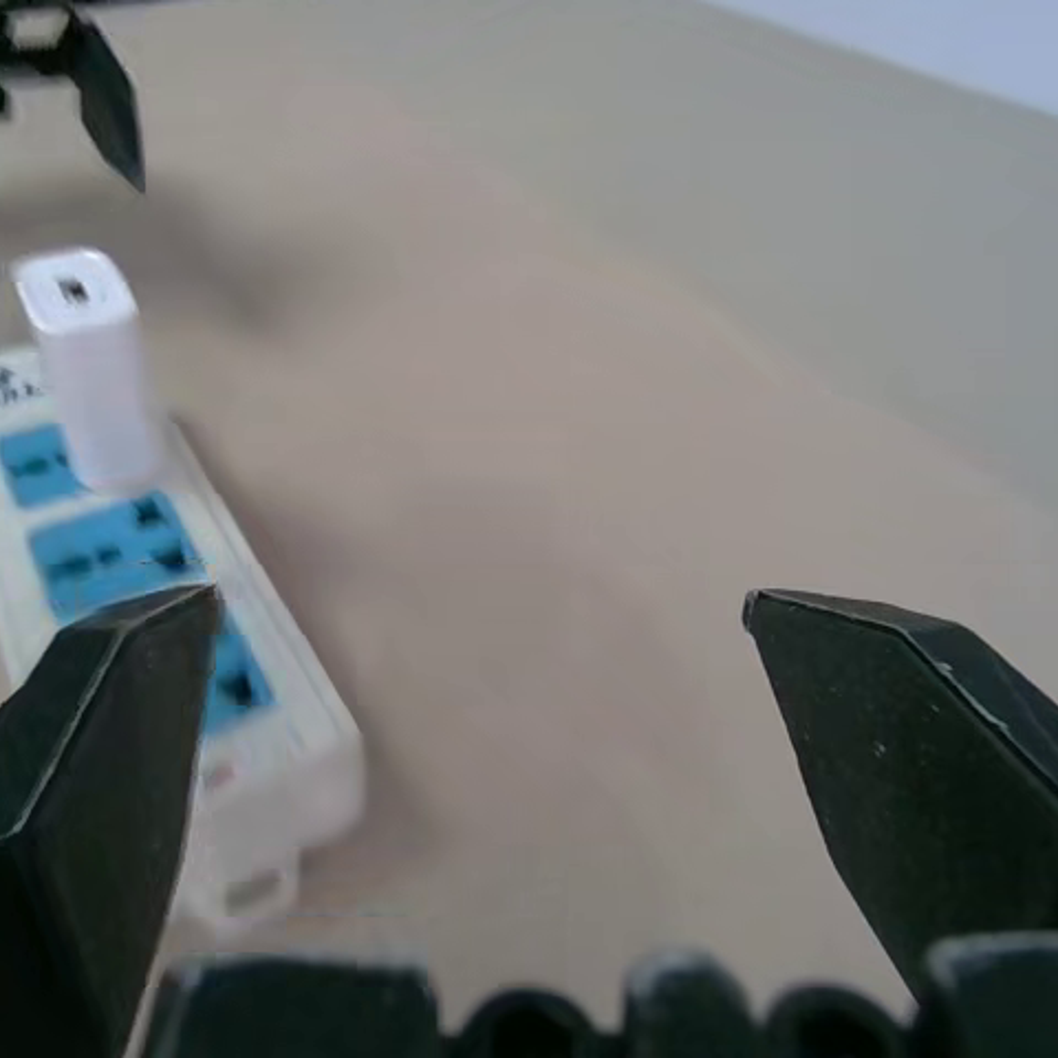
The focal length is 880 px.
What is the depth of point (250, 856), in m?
0.174
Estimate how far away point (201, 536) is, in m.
0.211
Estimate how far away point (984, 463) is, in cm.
30.0
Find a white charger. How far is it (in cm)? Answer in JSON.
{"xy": [78, 298], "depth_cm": 20.1}
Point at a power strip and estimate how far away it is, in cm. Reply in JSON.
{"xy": [62, 549], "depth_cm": 20.5}
